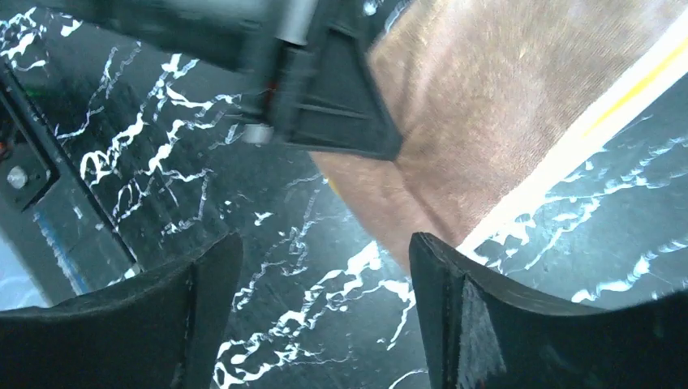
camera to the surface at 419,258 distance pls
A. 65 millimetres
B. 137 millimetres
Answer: B
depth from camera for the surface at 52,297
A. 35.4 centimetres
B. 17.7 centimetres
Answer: A
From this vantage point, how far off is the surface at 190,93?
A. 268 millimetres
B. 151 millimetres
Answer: A
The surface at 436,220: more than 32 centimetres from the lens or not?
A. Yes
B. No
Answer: B
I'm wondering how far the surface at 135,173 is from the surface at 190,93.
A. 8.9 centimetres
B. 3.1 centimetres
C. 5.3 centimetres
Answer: A
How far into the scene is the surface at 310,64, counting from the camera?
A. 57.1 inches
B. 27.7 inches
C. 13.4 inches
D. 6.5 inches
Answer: D
